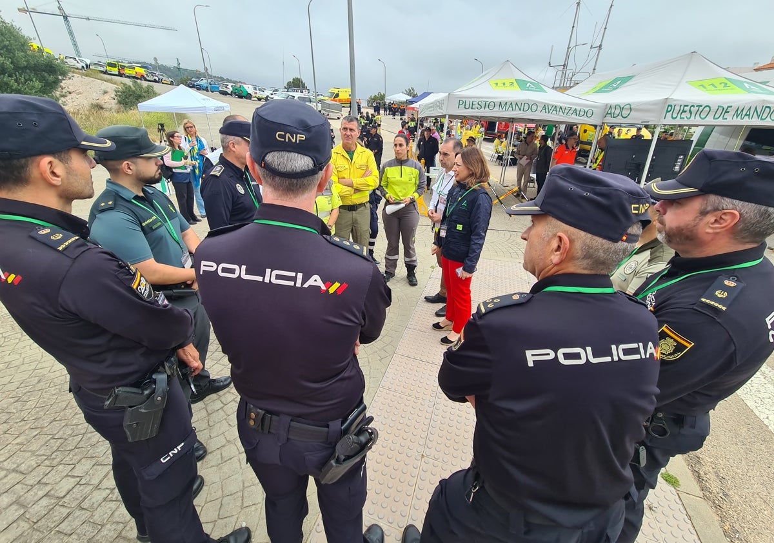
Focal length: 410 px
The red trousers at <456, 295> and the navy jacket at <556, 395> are 193 cm apart.
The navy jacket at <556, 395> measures 59 cm across.
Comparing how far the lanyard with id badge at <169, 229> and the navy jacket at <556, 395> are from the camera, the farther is the lanyard with id badge.
